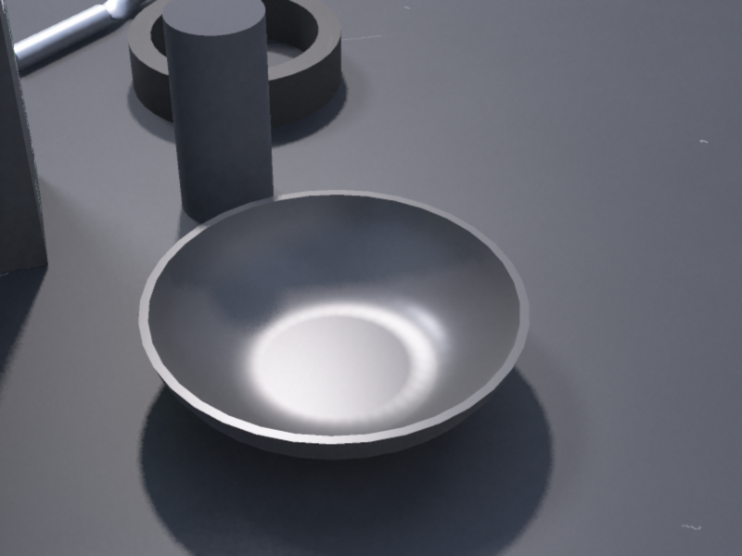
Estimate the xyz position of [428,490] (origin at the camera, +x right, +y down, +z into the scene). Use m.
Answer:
(0.018, 0.066, 0.391)

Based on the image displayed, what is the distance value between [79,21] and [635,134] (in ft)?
0.878

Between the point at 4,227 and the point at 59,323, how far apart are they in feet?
0.139

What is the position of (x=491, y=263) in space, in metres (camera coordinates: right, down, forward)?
(0.041, -0.005, 0.434)

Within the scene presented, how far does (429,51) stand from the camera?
0.606 metres

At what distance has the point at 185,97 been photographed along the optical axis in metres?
0.462

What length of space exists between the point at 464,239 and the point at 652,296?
0.253 feet

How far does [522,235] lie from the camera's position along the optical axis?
493 millimetres

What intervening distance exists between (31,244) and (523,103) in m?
0.230

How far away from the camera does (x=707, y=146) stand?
0.544 metres

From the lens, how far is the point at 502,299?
425mm

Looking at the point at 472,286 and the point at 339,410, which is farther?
the point at 472,286

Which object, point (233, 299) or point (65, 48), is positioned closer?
point (233, 299)

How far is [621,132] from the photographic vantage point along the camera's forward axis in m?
0.552

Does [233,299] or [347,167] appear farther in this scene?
[347,167]

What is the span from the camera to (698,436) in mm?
410

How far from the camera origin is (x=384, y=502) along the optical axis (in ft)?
1.269
